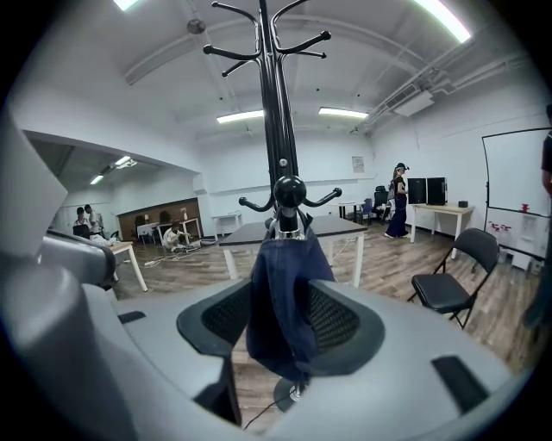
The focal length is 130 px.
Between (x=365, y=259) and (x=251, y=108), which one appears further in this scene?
(x=251, y=108)

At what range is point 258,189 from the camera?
3826mm

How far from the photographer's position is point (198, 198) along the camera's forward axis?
374.7cm

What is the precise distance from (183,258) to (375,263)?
366.8 centimetres

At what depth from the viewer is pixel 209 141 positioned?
11.495 ft

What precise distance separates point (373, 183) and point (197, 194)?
5.87 metres

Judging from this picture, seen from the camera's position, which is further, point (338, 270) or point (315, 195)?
point (315, 195)

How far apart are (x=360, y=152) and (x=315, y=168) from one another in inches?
69.72

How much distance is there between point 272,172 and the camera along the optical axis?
20.1 cm

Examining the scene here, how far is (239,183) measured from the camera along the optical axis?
3.77 meters

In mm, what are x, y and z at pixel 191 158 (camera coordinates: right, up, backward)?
(-2463, 1684, -3122)

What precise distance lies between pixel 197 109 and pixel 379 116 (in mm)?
4675

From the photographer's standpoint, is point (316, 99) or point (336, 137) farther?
point (336, 137)

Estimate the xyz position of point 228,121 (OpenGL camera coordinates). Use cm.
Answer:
(-134.7, 258.2, -289.7)

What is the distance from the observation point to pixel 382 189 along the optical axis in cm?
351.6

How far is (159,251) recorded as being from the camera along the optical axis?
114.86 inches

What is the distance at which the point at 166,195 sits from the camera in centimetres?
358.1

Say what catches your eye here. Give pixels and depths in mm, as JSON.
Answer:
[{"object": "tall black metal coat stand", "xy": [278, 130], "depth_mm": 182}]
